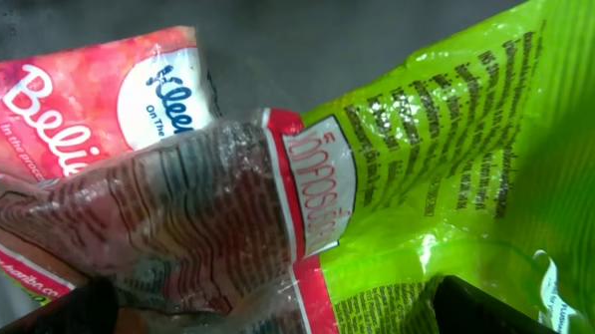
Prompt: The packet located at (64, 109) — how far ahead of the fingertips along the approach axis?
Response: Approximately 2.1 cm

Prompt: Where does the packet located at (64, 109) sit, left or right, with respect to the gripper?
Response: Left

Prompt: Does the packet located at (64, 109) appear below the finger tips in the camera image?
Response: No

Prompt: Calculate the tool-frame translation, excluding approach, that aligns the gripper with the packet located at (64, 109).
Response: Left by 6.0 cm, then up by 5.0 cm

